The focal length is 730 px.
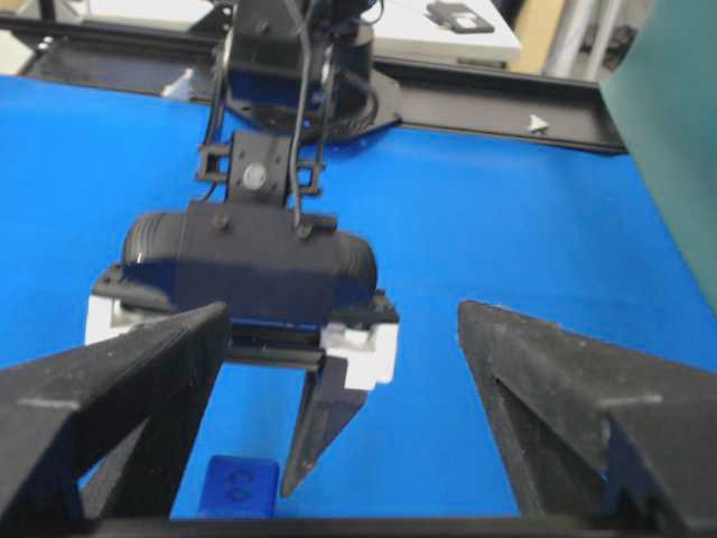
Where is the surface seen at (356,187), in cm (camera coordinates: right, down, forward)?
(0.3, -8.3, 66.9)

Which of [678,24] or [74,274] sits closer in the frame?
[74,274]

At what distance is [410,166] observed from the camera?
0.702 metres

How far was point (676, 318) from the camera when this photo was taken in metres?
0.589

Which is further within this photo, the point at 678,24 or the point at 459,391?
the point at 678,24

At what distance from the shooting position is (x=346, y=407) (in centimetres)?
29.8

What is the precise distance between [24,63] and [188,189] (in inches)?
11.11

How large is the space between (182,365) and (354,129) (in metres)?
0.605

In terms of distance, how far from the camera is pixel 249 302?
0.254m

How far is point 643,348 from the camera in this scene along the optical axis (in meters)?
0.560

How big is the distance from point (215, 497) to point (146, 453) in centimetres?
26.1

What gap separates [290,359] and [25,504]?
21.0 cm

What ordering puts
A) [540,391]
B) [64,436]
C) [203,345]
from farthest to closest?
[203,345] > [540,391] > [64,436]

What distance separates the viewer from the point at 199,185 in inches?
25.06

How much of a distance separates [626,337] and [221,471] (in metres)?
0.340

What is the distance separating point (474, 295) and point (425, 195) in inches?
5.15

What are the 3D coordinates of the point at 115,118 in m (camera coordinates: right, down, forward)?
(-0.226, -0.152, 0.693)

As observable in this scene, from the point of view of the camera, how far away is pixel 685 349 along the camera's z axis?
56.4 cm

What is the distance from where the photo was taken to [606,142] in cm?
77.6

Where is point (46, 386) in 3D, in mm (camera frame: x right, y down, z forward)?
(-42, 15, 99)

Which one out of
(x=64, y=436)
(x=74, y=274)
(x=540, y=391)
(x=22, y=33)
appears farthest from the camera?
(x=22, y=33)

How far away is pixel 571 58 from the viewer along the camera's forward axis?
75.57 inches

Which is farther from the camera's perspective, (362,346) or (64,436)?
(362,346)
